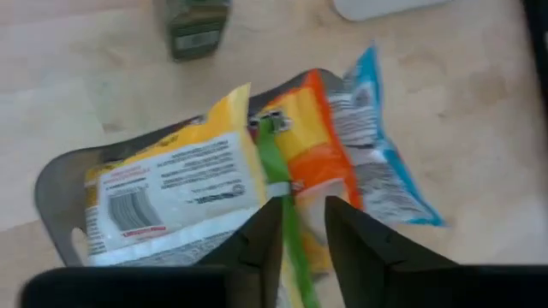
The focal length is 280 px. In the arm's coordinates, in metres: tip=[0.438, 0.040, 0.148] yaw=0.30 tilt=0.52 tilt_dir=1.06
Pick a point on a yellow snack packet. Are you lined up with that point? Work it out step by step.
Yellow snack packet: at (171, 192)
Going straight down, the gripper lands at: (225, 178)
Offset right in the picture ~ -0.047 m
Offset up in the picture ~ 0.002 m
Picture right, in the arm's axes = (cos(yaw), sin(yaw)) = (cos(0.30), sin(0.30)) = (0.955, 0.296)
Picture up, in the arm's axes = (-sin(yaw), cos(yaw)) = (-0.296, 0.955)
Move = offset right * picture right + offset up * picture up = -0.047 * (0.955, 0.296) + 0.002 * (-0.296, 0.955) = (-0.045, -0.012) m
Target = tip + move = (0.438, 0.040) + (-0.045, -0.012) = (0.393, 0.028) m
Distance to move = sqrt((-0.045)**2 + (-0.012)**2) = 0.047 m
Lined up (within 0.02 m)? 0.047 >= 0.02, so no
